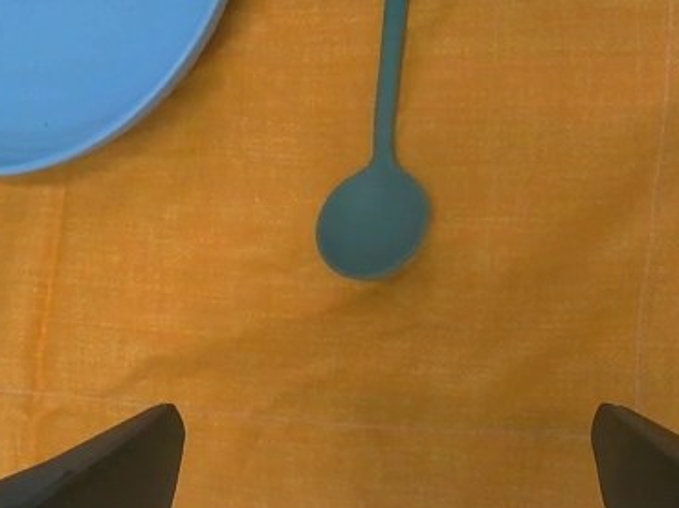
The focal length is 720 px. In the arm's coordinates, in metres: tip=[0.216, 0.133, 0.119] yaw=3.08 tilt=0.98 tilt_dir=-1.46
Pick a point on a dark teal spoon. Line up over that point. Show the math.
Dark teal spoon: at (375, 220)
Spot straight below the gripper: (459, 404)
Offset right in the image ≈ -0.029 m
Offset up in the image ≈ 0.066 m
Image right, in the arm's axes = (cos(yaw), sin(yaw)) = (cos(3.08), sin(3.08)) = (-0.998, 0.062)
Image up, in the arm's axes = (-sin(yaw), cos(yaw)) = (-0.062, -0.998)
Move = offset right × image right + offset up × image up = -0.029 × (-0.998, 0.062) + 0.066 × (-0.062, -0.998) = (0.025, -0.068) m
New position = tip + move = (0.216, 0.133) + (0.025, -0.068) = (0.241, 0.065) m
Distance to move = √(0.025² + (-0.068)²) = 0.072 m
Lined up already (within 0.02 m)? 0.072 ≥ 0.02, so no
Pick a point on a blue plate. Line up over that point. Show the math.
Blue plate: at (8, 21)
Spot straight below the gripper: (459, 404)
Offset right in the image ≈ -0.192 m
Offset up in the image ≈ 0.162 m
Image right, in the arm's axes = (cos(yaw), sin(yaw)) = (cos(3.08), sin(3.08)) = (-0.998, 0.062)
Image up, in the arm's axes = (-sin(yaw), cos(yaw)) = (-0.062, -0.998)
Move = offset right × image right + offset up × image up = -0.192 × (-0.998, 0.062) + 0.162 × (-0.062, -0.998) = (0.182, -0.174) m
New position = tip + move = (0.216, 0.133) + (0.182, -0.174) = (0.398, -0.041) m
Distance to move = √(0.182² + (-0.174)²) = 0.252 m
Lined up already (within 0.02 m)? 0.252 ≥ 0.02, so no
